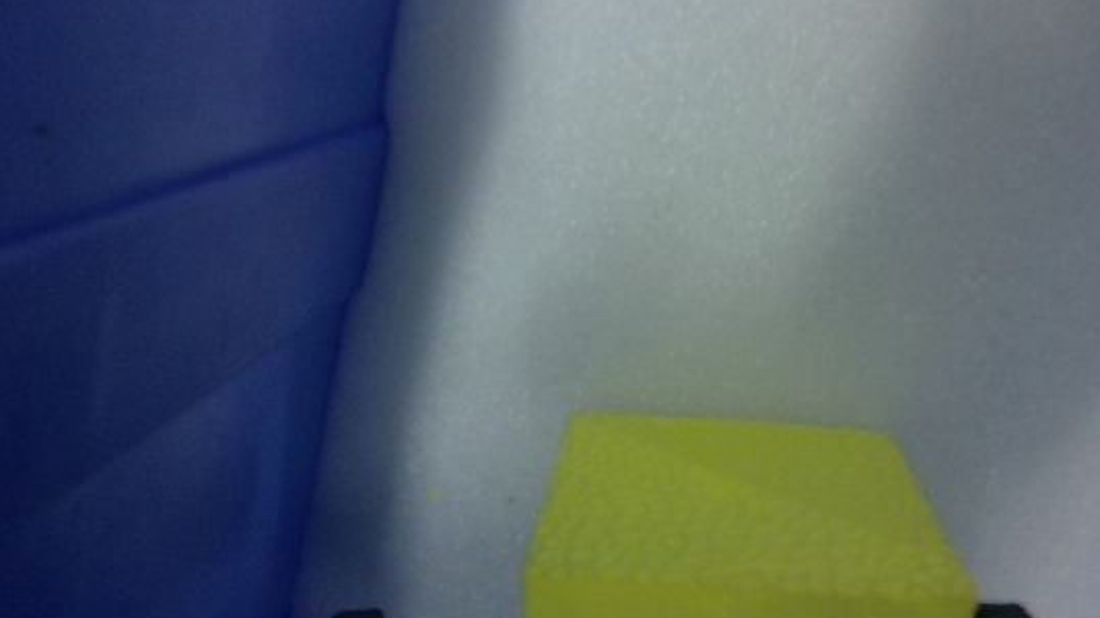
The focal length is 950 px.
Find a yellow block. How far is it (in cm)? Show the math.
Position in the image: (752, 596)
Endpoints: (526, 597), (975, 597)
Apparent size = 975 - 526 = 449 px
Actual size: about 5.8 cm
Distance = focal length * actual size / apparent size = 950 * 5.8 / 449 = 12.3 cm
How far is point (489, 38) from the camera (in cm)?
17.1
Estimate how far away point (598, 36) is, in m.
0.169
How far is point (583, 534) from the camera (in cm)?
13.3
